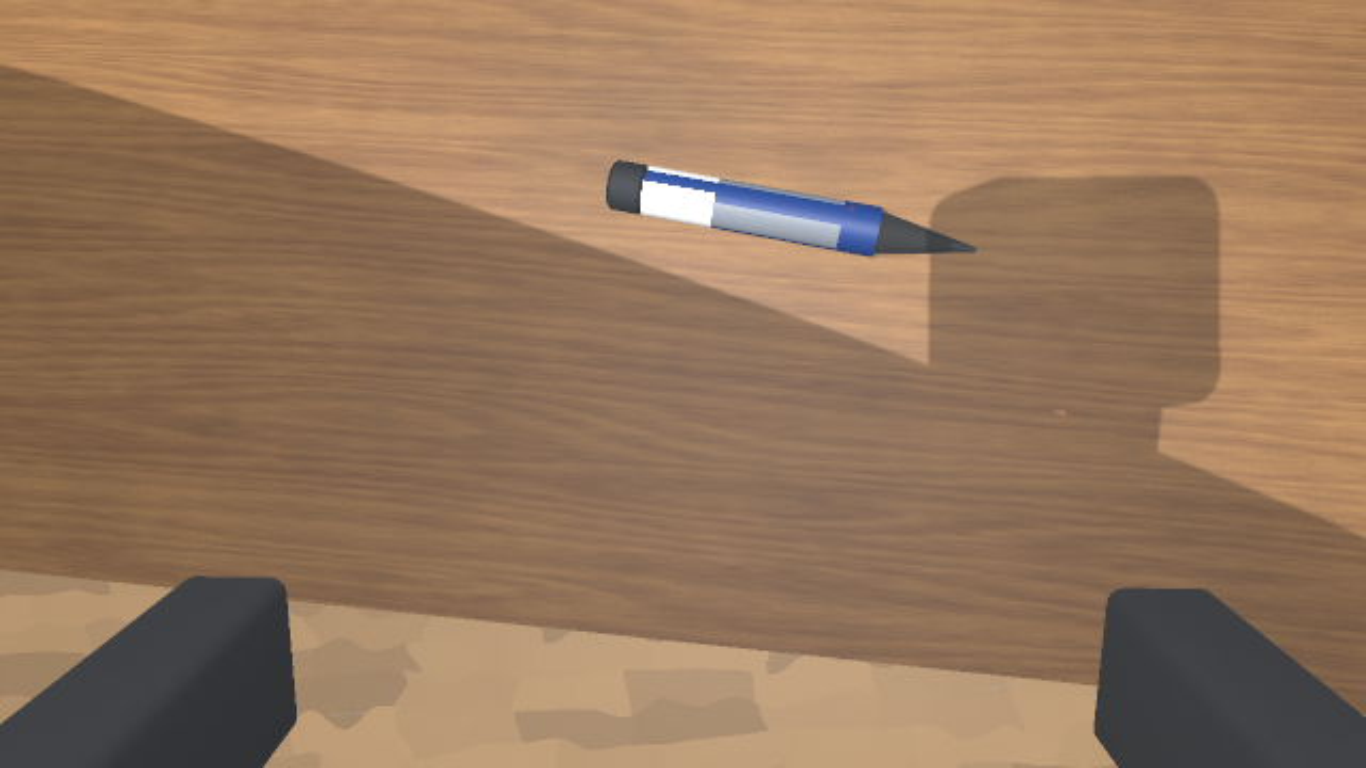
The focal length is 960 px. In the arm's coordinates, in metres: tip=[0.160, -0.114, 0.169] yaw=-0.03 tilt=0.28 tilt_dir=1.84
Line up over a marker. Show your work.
Marker: pixel (769, 212)
Spot straight below the gripper: (734, 551)
Offset right in the image ≈ 0.008 m
Offset up in the image ≈ 0.079 m
Image right, in the arm's axes = (cos(yaw), sin(yaw)) = (cos(-0.03), sin(-0.03)) = (1.000, -0.030)
Image up, in the arm's axes = (-sin(yaw), cos(yaw)) = (0.030, 1.000)
Move = offset right * image right + offset up * image up = 0.008 * (1.000, -0.030) + 0.079 * (0.030, 1.000) = (0.010, 0.079) m
Goal = tip + move = (0.160, -0.114) + (0.010, 0.079) = (0.170, -0.035) m
Length of the move = sqrt(0.010^2 + 0.079^2) = 0.080 m
Lined up before the move (within 0.02 m)? 0.080 >= 0.02, so no
